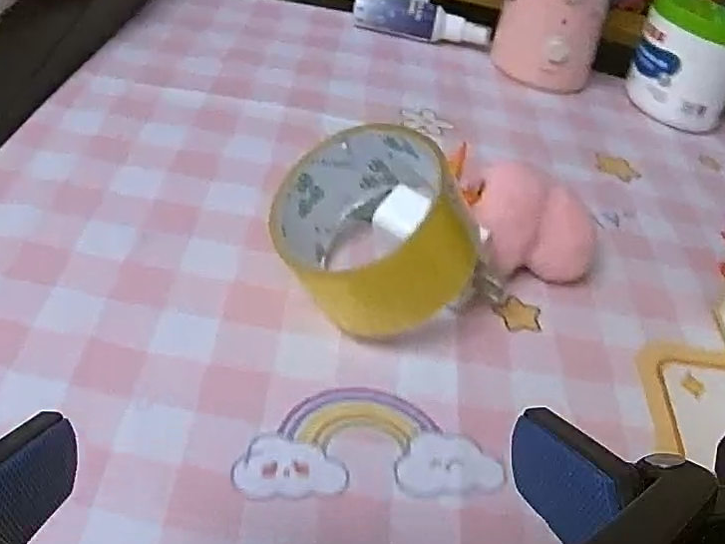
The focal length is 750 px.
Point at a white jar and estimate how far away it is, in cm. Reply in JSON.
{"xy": [684, 71], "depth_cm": 53.3}
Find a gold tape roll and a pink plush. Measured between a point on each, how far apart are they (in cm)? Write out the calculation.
Gold tape roll: at (324, 206), depth ≈ 34.5 cm
Pink plush: at (541, 229), depth ≈ 35.6 cm
Offset in the image plane ≈ 10.8 cm
Depth offset = 35.6 - 34.5 = 1.1 cm
Total distance = sqrt(offset in the image plane^2 + depth offset^2) = sqrt(10.8^2 + 1.1^2) = 10.9 cm
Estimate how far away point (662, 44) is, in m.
0.540
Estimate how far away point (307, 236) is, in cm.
33.8
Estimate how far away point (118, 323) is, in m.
0.314
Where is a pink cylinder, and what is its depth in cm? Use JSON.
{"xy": [556, 3], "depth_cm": 53.2}
